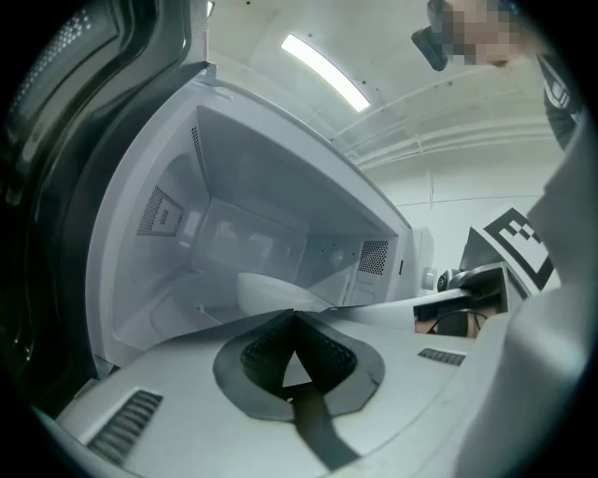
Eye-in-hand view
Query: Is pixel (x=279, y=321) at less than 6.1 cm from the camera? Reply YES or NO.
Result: NO.
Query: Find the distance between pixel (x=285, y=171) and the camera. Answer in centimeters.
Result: 13.2 cm.
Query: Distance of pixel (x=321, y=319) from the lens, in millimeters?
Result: 88 mm.
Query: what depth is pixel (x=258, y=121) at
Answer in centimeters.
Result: 8.8 cm.
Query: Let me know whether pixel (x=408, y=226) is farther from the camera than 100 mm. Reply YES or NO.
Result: YES.
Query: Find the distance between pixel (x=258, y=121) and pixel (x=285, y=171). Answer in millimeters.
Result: 53 mm.
